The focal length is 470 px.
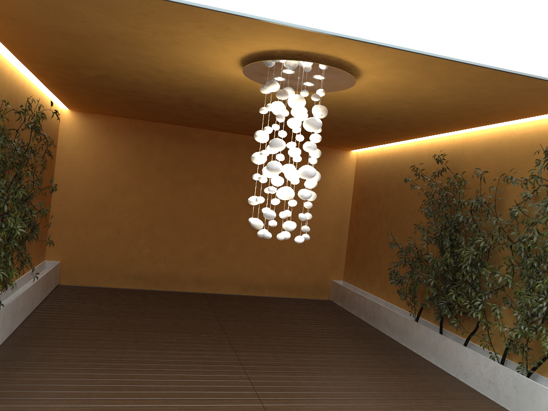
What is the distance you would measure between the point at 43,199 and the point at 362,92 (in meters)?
5.38

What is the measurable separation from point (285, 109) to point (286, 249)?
5248 millimetres

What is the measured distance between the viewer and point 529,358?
4856 millimetres

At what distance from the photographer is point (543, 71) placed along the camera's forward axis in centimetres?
369

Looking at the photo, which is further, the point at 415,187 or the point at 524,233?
the point at 415,187

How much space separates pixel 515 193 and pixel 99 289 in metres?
6.51

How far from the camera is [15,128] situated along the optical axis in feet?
18.2

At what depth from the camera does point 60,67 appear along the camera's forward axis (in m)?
5.10

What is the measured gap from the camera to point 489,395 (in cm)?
499

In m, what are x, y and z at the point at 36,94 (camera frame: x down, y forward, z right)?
(-1.47, 6.33, -3.17)

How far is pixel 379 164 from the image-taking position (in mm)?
8513

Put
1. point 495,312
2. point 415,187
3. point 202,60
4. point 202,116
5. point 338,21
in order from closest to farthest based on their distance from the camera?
point 338,21
point 202,60
point 495,312
point 415,187
point 202,116

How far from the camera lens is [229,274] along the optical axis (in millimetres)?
8913

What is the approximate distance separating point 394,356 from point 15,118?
5.46 meters

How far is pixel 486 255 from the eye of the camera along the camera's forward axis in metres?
5.62

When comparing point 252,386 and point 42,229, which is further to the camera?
point 42,229

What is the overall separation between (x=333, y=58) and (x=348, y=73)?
0.40m

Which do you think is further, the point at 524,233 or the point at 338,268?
the point at 338,268

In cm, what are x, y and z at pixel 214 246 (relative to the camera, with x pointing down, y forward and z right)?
(76, 882, -111)

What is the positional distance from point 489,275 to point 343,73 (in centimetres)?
285

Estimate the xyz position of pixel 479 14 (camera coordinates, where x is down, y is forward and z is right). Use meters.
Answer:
(-1.42, 3.53, 1.53)

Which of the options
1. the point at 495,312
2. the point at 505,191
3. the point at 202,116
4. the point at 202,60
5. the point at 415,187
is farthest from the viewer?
the point at 202,116

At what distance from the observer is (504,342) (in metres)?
5.08
